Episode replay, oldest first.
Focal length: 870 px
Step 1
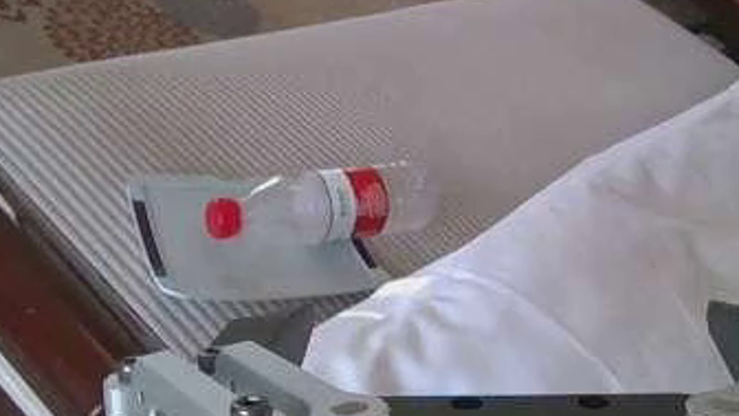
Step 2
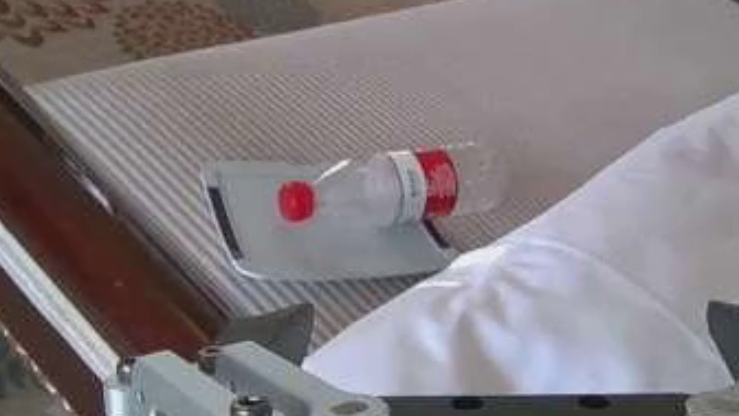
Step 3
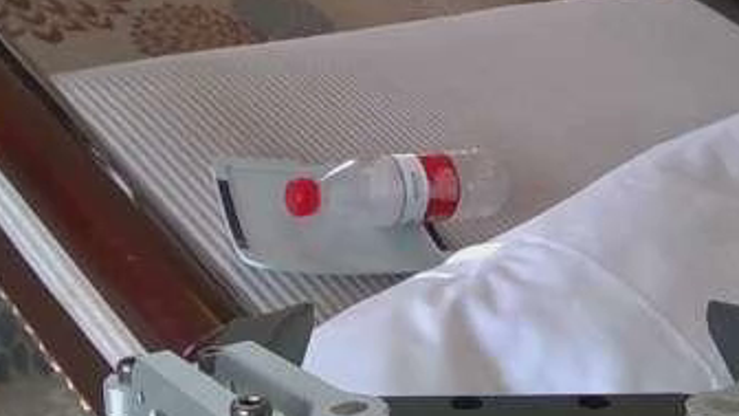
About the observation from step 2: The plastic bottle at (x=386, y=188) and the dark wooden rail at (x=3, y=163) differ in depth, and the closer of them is the dark wooden rail.
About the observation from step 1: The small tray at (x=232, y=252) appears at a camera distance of 68.6 cm.
